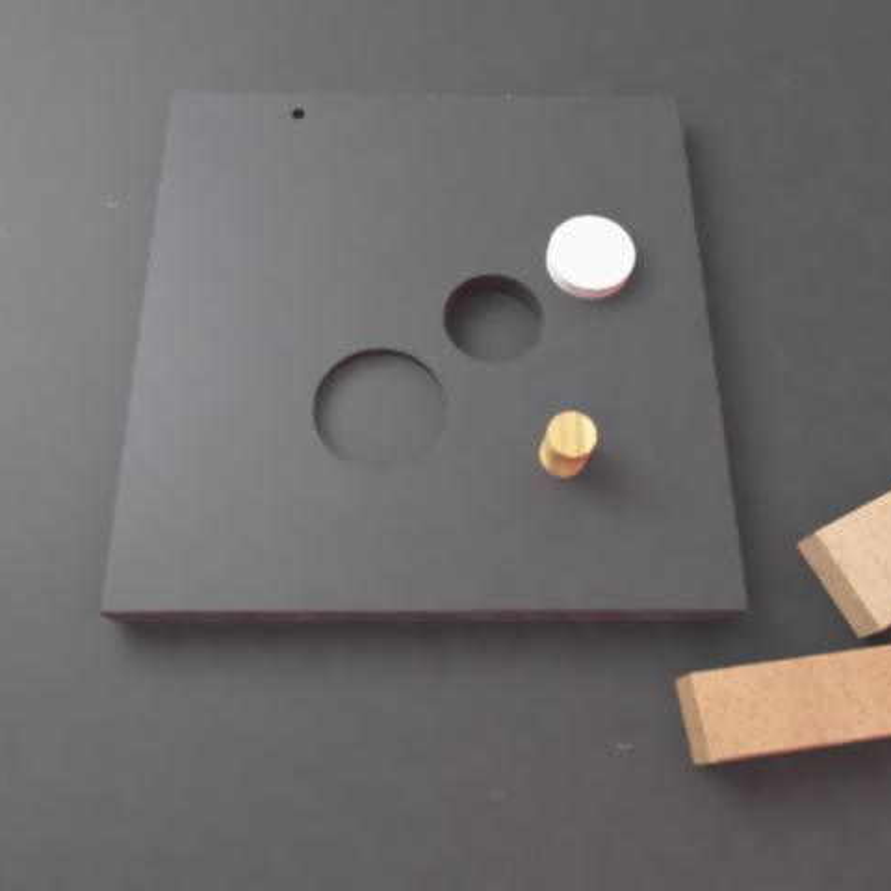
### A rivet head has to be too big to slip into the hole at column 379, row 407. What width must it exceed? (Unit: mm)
45 mm

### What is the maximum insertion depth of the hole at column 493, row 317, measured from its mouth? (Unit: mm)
12 mm

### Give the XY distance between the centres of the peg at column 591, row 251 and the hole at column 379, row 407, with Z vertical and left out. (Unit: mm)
94 mm

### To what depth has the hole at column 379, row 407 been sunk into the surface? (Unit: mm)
5 mm

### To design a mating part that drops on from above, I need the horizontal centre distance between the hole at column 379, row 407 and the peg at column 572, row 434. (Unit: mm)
63 mm

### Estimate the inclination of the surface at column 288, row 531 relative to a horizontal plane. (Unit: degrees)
0 deg

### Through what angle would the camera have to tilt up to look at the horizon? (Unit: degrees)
68 deg

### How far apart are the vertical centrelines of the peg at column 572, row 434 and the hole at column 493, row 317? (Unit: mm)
56 mm

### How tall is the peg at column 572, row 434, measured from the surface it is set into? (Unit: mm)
19 mm

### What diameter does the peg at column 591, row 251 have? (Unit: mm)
30 mm

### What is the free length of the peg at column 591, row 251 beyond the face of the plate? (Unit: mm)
7 mm

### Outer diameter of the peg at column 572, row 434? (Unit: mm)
15 mm

